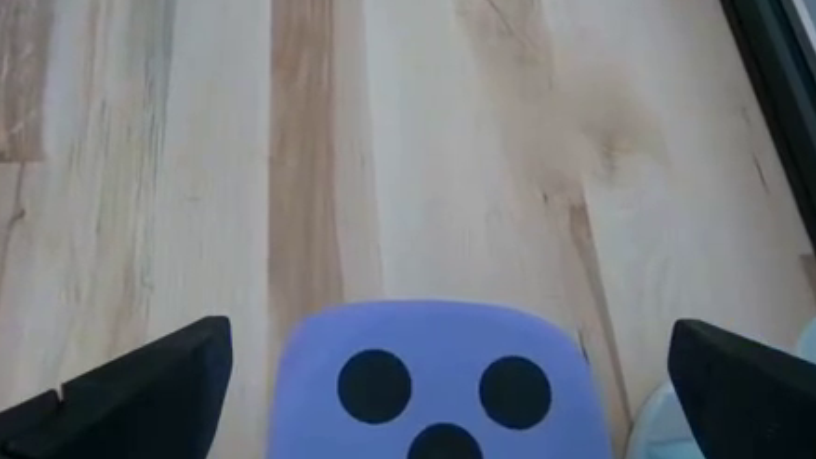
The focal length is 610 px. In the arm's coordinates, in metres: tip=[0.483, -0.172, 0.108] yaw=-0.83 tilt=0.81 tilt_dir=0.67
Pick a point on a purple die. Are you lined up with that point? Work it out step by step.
Purple die: pixel (441, 441)
Spot straight below the gripper: (431, 383)
Offset right in the image ≈ 0.002 m
Offset up in the image ≈ -0.013 m
Image right, in the arm's axes = (cos(yaw), sin(yaw)) = (cos(-0.83), sin(-0.83)) = (0.675, -0.738)
Image up, in the arm's axes = (-sin(yaw), cos(yaw)) = (0.738, 0.675)
Move = offset right * image right + offset up * image up = 0.002 * (0.675, -0.738) + (-0.013) * (0.738, 0.675) = (-0.008, -0.010) m
New position = tip + move = (0.483, -0.172) + (-0.008, -0.010) = (0.475, -0.182) m
Distance to move = sqrt((-0.008)^2 + (-0.010)^2) = 0.013 m
Lined up (within 0.02 m)? 0.013 < 0.02, so yes
